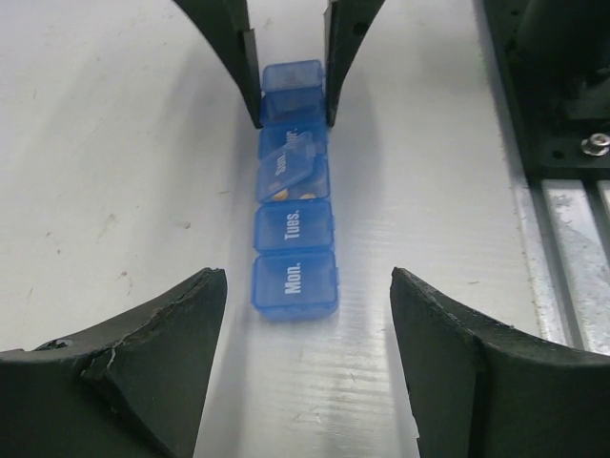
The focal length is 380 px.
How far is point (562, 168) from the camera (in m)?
0.21
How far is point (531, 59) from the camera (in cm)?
23.8
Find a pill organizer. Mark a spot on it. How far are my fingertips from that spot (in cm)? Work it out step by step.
Where the fingertips would meet: at (305, 278), depth ≈ 14.9 cm
Pill organizer: at (295, 283), depth ≈ 17.0 cm
Forward = object depth - fingertip depth = 17.0 - 14.9 = 2.1 cm
Right of the fingertips ≈ -0.4 cm
Down from the fingertips ≈ 0.5 cm
Distance = sqrt(forward^2 + right^2 + down^2) = sqrt(2.1^2 + (-0.4)^2 + 0.5^2) = 2.2 cm
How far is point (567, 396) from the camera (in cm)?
4.8
